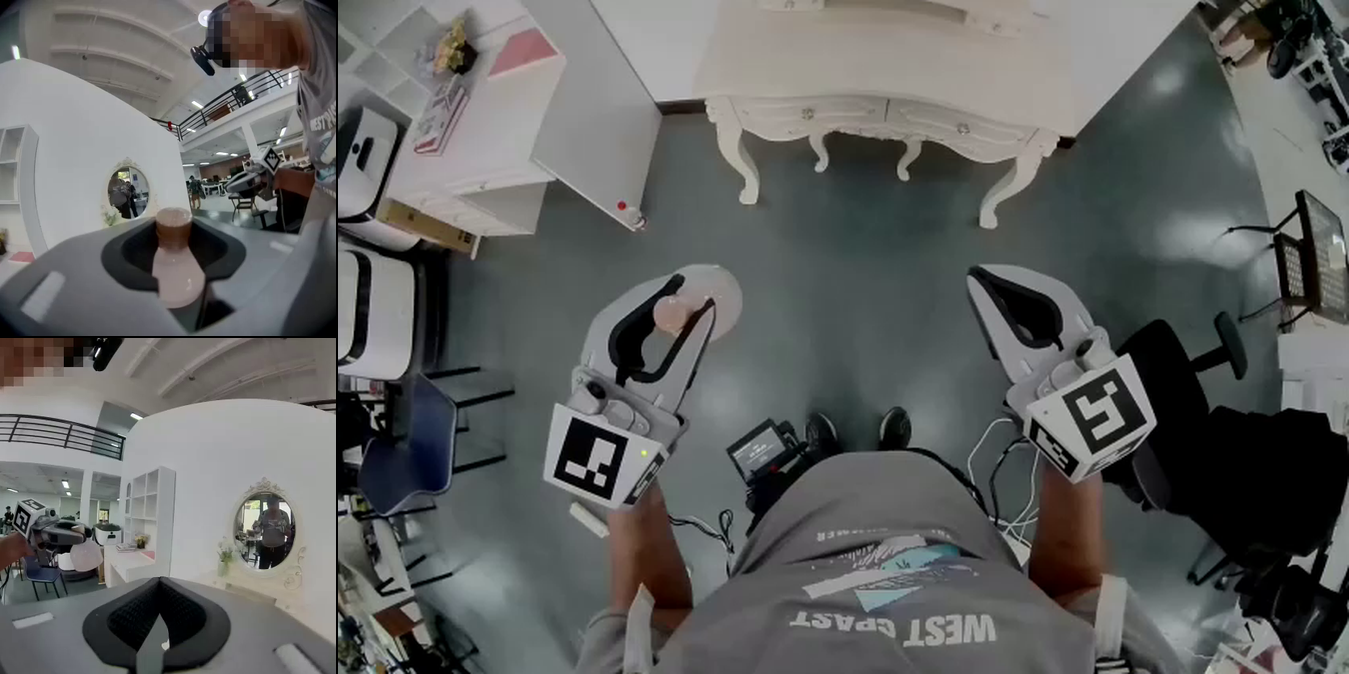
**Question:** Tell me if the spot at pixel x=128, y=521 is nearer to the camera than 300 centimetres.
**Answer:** yep

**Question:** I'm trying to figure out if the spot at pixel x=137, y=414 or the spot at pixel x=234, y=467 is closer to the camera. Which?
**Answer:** the spot at pixel x=234, y=467

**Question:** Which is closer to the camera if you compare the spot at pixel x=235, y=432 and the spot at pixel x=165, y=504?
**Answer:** the spot at pixel x=235, y=432

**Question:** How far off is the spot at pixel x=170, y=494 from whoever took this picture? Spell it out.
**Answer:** one hundred fifty-six centimetres

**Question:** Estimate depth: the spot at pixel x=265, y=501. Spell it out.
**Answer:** eighty-one centimetres

